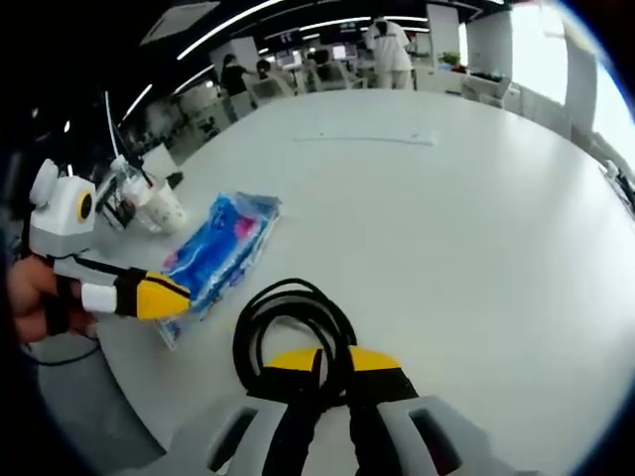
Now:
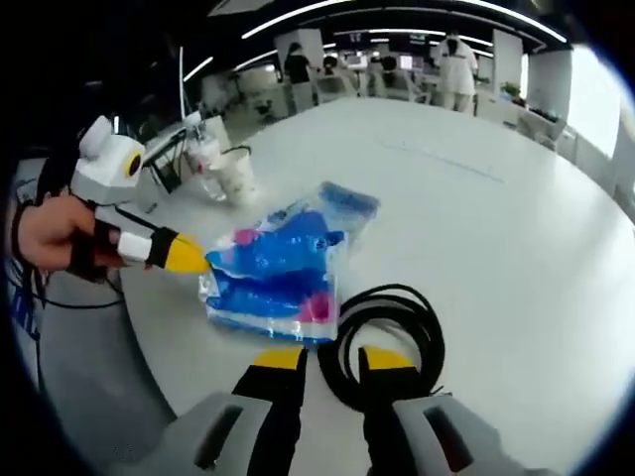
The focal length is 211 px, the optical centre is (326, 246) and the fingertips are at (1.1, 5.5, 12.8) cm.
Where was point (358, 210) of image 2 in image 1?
[261, 213]
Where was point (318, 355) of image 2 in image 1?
[237, 368]
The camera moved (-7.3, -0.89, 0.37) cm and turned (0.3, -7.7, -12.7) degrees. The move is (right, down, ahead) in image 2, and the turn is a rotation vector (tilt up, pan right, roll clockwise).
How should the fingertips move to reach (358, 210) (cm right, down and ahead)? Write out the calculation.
Same point in image 1: (261, 213)
Lens distortion: small
Corrected for the turn = (261, 213) rotated by (-0.3, 7.7, 12.7) degrees = (299, 205)
Shift in x = 299 - 358 = -59 px
Pixels from centre = 299 - 326 = -27 px
Depth = (focal length * move right - pixels from centre * move ahead) / shift = (211 * (-7.3) - (-27) * 0.37) / (-59) = (-1540.3 - (-9.99)) / (-59) = -1530.31 / (-59) = 25.9 cm
Right of the camera = (x - centre x) * depth / focal length = (358 - 326) * 25.9 / 211 = 3.9 cm
Down from the camera = (y - centre y) * depth / focal length = (210 - 246) * 25.9 / 211 = -4.4 cm
Offset = (right, down, depth) - fingertips = (3.9, -4.4, 25.9) - (1.1, 5.5, 12.8) = (2.8, -9.9, 13.1) cm
Between the fingers? no
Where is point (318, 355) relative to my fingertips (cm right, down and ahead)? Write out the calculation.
Same point in image 1: (237, 368)
Lens distortion: too large to triangulate
Estimated depth: about 15.8 cm
Right of the camera: about -0.7 cm
Down from the camera: about 9.1 cm
Offset = (right, down, depth) - fingertips = (-0.7, 9.1, 15.8) - (1.1, 5.5, 12.8) = (-1.8, 3.6, 3.0) cm
Between the fingers? no
